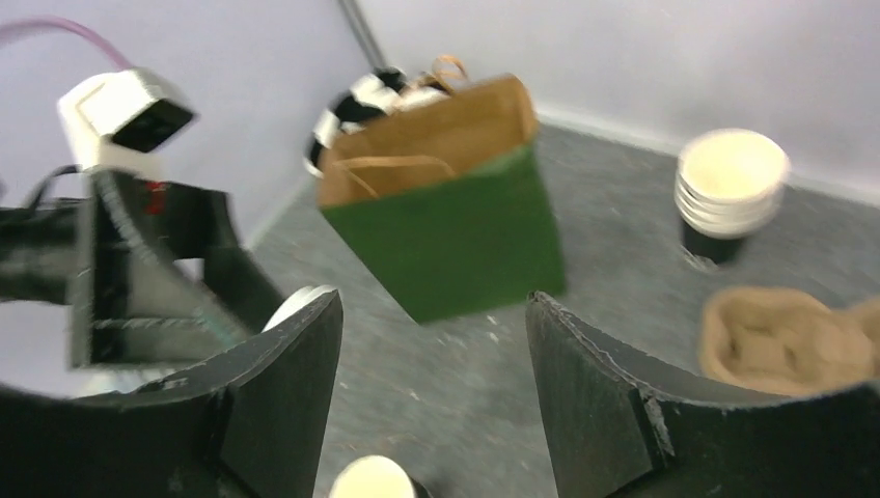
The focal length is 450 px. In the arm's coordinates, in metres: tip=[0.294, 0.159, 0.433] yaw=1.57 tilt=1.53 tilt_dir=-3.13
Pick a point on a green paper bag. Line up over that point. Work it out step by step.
Green paper bag: at (435, 202)
Where the gripper would land: (565, 493)
Offset right in the picture: about -0.060 m
Offset up in the picture: about 0.214 m
Picture right, in the arm's axes = (cos(yaw), sin(yaw)) = (cos(1.57), sin(1.57)) = (0.001, 1.000)
Picture up, in the arm's axes = (-sin(yaw), cos(yaw)) = (-1.000, 0.001)
Move = offset right * picture right + offset up * picture up = -0.060 * (0.001, 1.000) + 0.214 * (-1.000, 0.001) = (-0.214, -0.060) m
New position = tip + move = (0.294, 0.159) + (-0.214, -0.060) = (0.080, 0.099) m
Distance to move = sqrt((-0.214)^2 + (-0.060)^2) = 0.222 m
Already lined up (within 0.02 m)? 0.222 >= 0.02, so no
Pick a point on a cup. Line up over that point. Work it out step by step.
Cup: at (735, 165)
Where the gripper would land: (565, 493)
Offset right in the picture: about 0.226 m
Offset up in the picture: about 0.256 m
Picture right, in the arm's axes = (cos(yaw), sin(yaw)) = (cos(1.57), sin(1.57)) = (0.001, 1.000)
Picture up, in the arm's axes = (-sin(yaw), cos(yaw)) = (-1.000, 0.001)
Move = offset right * picture right + offset up * picture up = 0.226 * (0.001, 1.000) + 0.256 * (-1.000, 0.001) = (-0.256, 0.226) m
New position = tip + move = (0.294, 0.159) + (-0.256, 0.226) = (0.038, 0.385) m
Distance to move = sqrt((-0.256)^2 + 0.226^2) = 0.341 m
Already lined up (within 0.02 m)? 0.341 >= 0.02, so no
